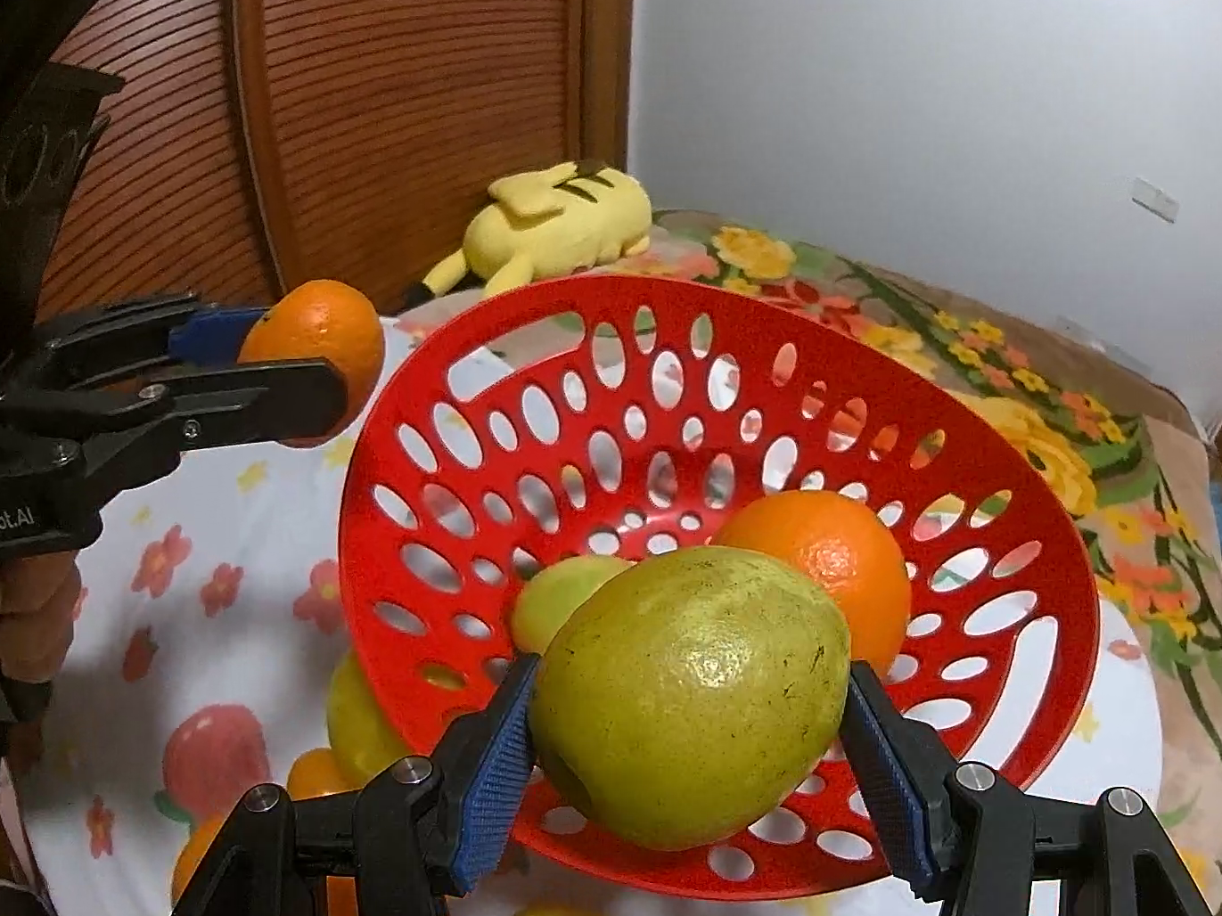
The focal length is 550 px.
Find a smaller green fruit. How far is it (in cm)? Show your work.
Pixel: (551, 599)
Edge pixels: (513, 640), (599, 555)
Span in pixels = √((599 - 513)² + (640 - 555)²) = 121 px
Physical span ≈ 4.4 cm
Depth = focal length × physical span / span in pixels = 550 × 4.4 / 121 = 20.0 cm
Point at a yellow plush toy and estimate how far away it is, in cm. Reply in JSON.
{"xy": [570, 216], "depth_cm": 85.7}
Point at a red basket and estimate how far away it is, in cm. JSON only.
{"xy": [625, 442], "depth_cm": 25.6}
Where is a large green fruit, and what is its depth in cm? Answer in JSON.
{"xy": [689, 695], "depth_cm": 8.2}
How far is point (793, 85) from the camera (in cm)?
141.8
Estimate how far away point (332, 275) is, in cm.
66.8
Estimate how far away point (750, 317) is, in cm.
24.4
